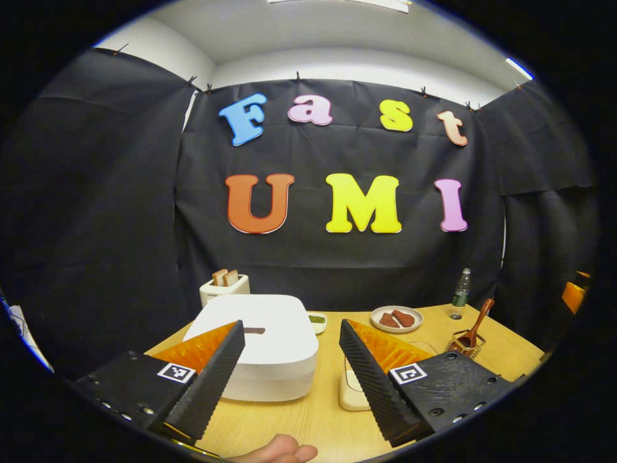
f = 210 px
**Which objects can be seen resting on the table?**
The table holds a toaster with bread, a large white appliance, a plate of food, a bottle and a small basket, among other items.

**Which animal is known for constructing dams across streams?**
The beaver

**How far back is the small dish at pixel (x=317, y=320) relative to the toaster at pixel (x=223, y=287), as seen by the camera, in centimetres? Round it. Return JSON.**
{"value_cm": 10}

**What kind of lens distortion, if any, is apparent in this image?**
Wide-angle fisheye distortion

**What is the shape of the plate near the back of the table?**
The plate is round.

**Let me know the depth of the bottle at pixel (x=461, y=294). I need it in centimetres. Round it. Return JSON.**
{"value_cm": 57}

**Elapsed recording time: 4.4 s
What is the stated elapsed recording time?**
The stated elapsed recording time is 4.4 seconds.

